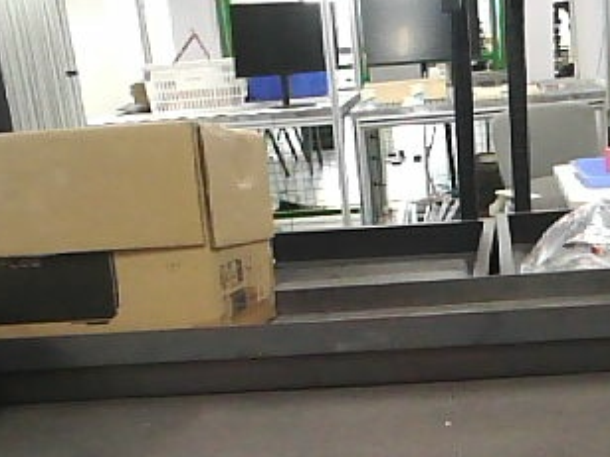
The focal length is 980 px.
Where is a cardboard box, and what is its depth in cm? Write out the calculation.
Pixel: (92, 230)
Edges: (24, 133), (37, 334)
Apparent size = sqrt((37 - 24)^2 + (334 - 133)^2) = 201 px
Physical size: about 21.0 cm
Depth = focal length * physical size / apparent size = 980 * 21.0 / 201 = 102.4 cm
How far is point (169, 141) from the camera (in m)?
0.990
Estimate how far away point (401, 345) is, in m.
1.002
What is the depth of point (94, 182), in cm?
100.4
